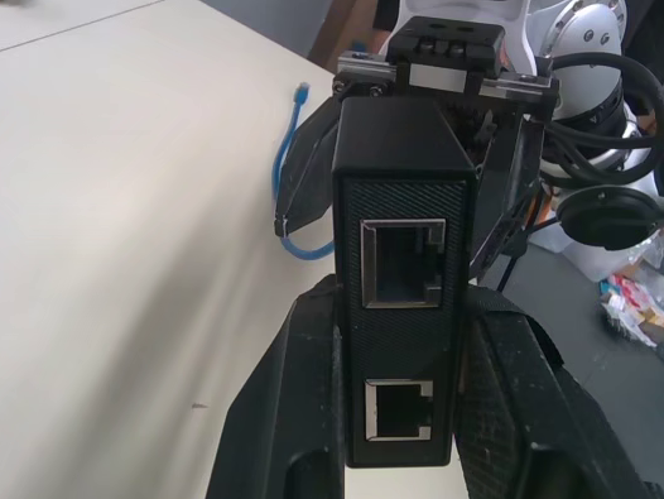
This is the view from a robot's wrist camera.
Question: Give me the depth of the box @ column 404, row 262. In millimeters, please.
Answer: Maybe 77 millimeters.

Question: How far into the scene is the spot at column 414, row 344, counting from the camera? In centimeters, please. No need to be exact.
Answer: Looks like 8 centimeters.

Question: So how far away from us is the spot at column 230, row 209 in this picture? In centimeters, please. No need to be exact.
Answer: It's about 31 centimeters away.

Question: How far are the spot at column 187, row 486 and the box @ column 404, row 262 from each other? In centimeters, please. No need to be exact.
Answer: It's about 15 centimeters.

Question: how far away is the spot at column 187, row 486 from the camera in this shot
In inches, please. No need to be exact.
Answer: I'd say 7 inches.

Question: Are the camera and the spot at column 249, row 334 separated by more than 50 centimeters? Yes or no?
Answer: no

